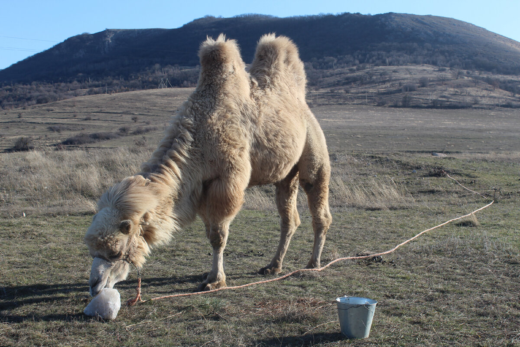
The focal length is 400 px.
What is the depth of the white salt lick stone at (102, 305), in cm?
360.2
